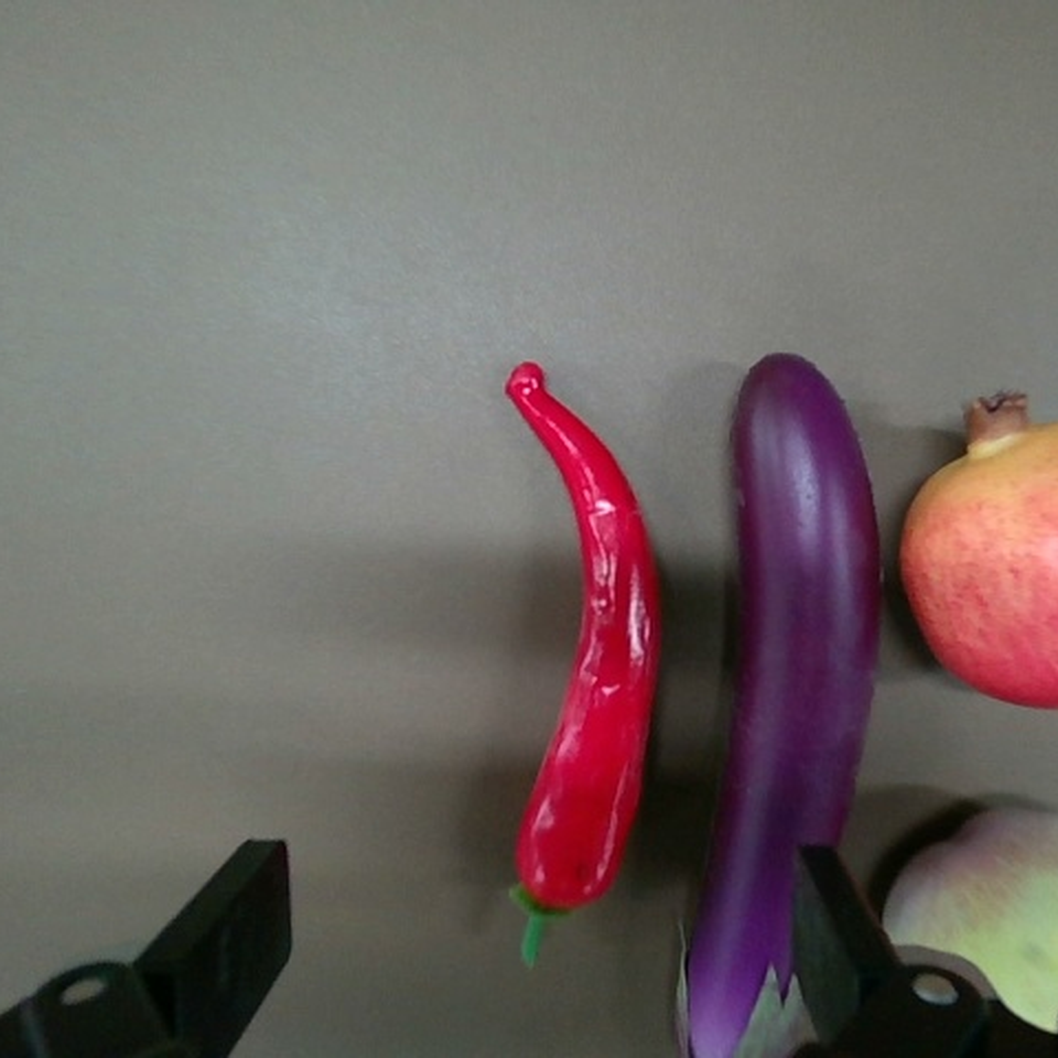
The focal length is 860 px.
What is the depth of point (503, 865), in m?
0.276
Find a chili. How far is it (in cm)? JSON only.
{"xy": [578, 816], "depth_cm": 24.4}
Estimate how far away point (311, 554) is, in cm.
26.2
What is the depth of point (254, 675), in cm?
26.4
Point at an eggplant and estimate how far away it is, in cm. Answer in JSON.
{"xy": [807, 530], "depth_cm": 23.3}
